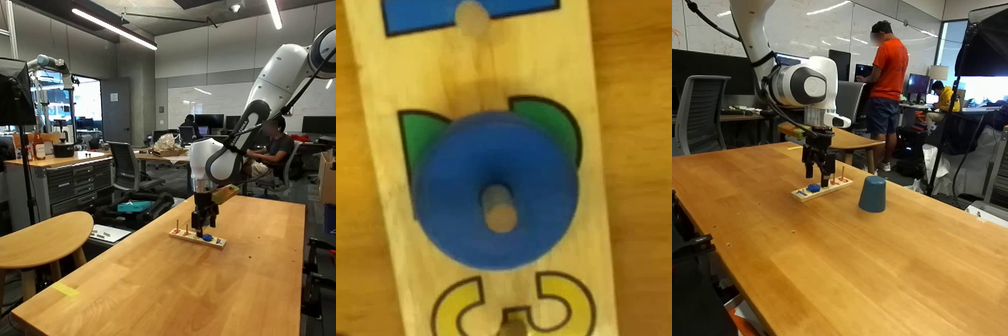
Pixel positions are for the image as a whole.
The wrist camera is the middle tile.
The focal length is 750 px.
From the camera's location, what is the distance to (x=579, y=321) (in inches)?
8.07

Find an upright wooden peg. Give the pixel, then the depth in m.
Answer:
[500, 210], 0.172 m

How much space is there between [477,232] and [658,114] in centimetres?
5.4

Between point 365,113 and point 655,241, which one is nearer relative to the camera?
point 365,113

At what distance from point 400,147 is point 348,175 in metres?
0.018

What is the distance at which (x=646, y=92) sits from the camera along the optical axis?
19.3 centimetres

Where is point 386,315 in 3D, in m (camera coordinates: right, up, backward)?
(-0.033, -0.041, -0.207)

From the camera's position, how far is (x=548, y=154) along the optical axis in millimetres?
175

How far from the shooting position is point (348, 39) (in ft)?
0.591

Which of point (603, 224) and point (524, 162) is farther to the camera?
point (603, 224)

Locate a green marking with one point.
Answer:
[555,128]

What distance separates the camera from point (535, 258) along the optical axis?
18.3 cm

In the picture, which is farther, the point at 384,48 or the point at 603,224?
the point at 603,224

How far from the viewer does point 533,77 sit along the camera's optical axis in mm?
180

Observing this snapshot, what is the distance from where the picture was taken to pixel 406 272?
19.7cm

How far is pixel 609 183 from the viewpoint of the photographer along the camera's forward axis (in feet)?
0.657

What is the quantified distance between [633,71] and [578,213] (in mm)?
38

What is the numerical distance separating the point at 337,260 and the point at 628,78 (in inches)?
3.49

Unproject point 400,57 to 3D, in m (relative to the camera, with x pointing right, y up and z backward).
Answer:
(-0.024, 0.026, -0.177)
